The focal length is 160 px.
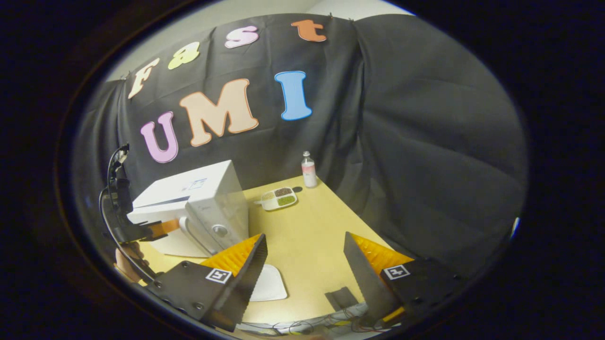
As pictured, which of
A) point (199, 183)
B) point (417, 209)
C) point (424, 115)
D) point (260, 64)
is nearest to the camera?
point (199, 183)

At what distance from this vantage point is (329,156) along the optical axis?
0.84 m

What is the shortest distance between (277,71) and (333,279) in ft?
3.08

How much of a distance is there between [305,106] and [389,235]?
1043 millimetres

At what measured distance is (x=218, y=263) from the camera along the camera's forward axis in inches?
3.00

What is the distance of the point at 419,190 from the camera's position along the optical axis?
568 mm

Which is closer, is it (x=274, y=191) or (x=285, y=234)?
(x=285, y=234)

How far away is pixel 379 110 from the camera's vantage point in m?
0.65

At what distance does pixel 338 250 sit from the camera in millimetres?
359

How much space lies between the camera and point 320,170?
864 millimetres

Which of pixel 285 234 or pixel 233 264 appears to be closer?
pixel 233 264

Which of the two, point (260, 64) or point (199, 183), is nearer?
point (199, 183)

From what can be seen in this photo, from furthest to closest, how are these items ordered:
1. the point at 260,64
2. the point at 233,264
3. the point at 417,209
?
the point at 417,209, the point at 260,64, the point at 233,264

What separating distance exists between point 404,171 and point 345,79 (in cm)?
63.3

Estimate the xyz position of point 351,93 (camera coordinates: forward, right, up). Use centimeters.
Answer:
(69.5, 27.0, 51.0)

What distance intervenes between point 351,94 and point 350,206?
0.81 metres

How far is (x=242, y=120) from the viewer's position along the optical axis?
640 mm

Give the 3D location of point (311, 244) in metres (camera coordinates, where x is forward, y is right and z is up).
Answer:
(0.396, 0.026, -0.235)

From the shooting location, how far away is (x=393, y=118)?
23.24 inches

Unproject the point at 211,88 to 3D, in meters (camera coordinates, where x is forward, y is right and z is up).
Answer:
(0.515, -0.441, 0.470)

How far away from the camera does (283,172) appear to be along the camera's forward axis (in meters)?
0.82

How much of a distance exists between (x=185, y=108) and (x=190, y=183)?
486 mm

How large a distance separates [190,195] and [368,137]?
0.86 meters
